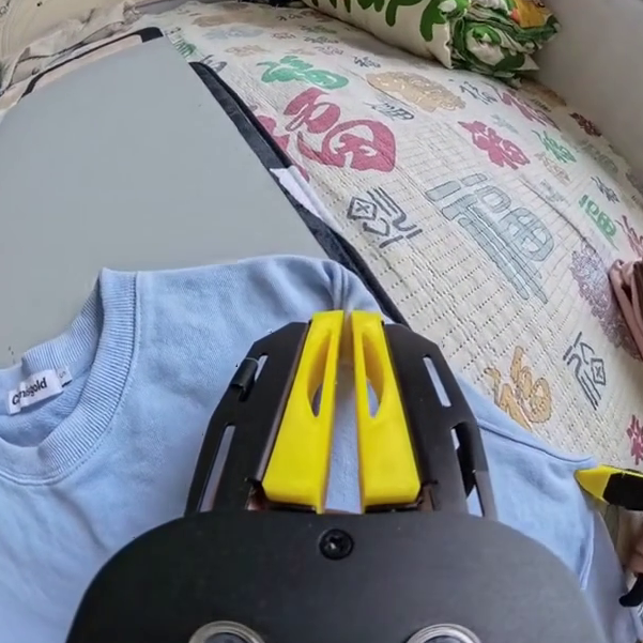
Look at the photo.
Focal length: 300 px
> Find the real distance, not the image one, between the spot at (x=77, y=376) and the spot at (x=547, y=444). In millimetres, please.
456
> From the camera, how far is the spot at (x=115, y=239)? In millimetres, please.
290
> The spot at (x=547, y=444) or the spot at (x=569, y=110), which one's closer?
spot at (x=547, y=444)
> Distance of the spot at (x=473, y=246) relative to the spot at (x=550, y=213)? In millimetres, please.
250
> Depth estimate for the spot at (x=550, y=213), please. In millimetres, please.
426
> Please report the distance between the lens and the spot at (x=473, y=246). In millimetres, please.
353
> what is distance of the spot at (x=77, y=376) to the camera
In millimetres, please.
211
